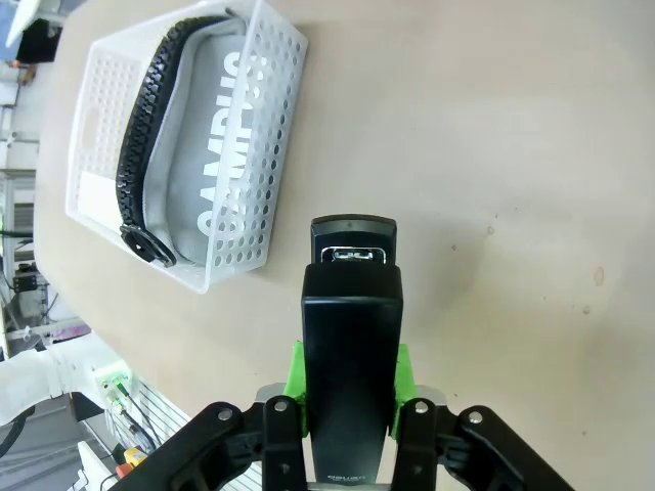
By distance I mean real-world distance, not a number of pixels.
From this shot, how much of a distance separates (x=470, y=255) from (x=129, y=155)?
241 millimetres

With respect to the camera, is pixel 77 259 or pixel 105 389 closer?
pixel 77 259

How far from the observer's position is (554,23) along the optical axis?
173mm

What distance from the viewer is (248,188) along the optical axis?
0.257 meters

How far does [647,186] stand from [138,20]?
0.584 metres

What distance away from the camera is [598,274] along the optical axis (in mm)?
181

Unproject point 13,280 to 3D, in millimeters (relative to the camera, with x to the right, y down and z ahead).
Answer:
(-1671, 140, 1460)

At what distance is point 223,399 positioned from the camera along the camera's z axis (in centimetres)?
35.8

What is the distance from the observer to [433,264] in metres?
0.235

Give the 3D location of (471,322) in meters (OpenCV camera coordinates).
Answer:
(0.092, 0.044, 0.225)

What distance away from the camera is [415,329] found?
0.806ft

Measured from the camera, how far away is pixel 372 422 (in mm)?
112

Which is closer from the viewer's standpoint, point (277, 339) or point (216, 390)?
point (277, 339)

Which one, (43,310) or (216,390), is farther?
(43,310)

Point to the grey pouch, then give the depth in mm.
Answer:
[205,133], 259 mm

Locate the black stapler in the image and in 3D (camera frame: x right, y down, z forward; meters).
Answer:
(351, 338), at (0.006, 0.024, 0.102)

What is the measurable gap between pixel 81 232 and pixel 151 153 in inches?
15.42

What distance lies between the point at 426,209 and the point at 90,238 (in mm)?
499

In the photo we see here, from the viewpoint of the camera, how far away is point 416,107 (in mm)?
230
